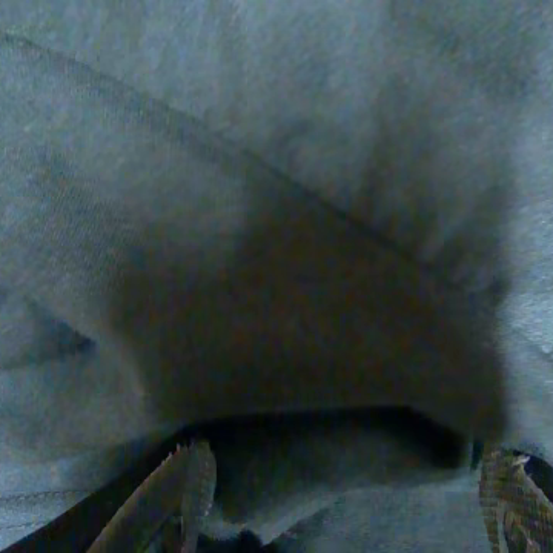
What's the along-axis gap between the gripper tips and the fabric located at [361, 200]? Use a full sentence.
Along the tool axis, the fabric located at [361, 200] sits beyond the tool tip by 0.026m.

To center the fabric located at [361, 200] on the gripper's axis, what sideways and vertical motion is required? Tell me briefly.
Go 0.004m to the right and 0.042m up.

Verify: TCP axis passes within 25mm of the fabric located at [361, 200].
No.

